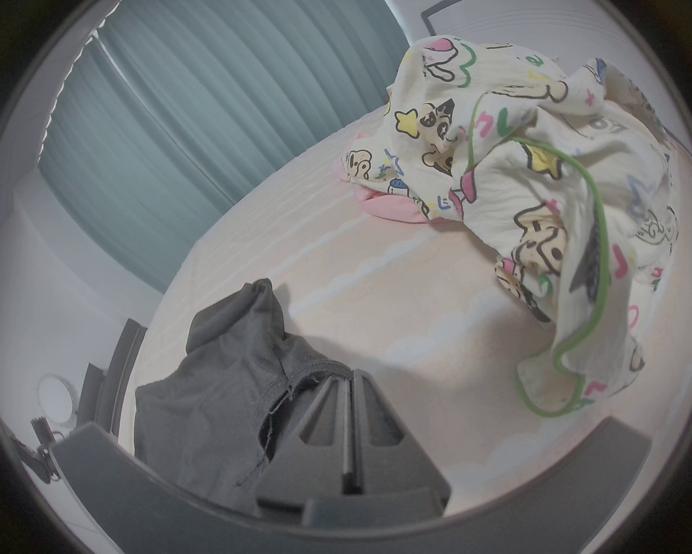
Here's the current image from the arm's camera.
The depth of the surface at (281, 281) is 21 centimetres.
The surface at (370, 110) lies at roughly 103 centimetres from the camera.
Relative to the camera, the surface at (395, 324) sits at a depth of 12 centimetres.
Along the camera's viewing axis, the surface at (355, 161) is 18 centimetres out.
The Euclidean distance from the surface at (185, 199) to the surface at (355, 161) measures 170 centimetres.
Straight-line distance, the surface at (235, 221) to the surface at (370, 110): 119 centimetres.
